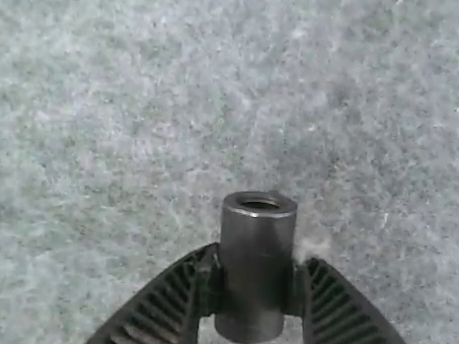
width of the black sleeve (cm):
1.9
the black sleeve overall length (cm):
4.1
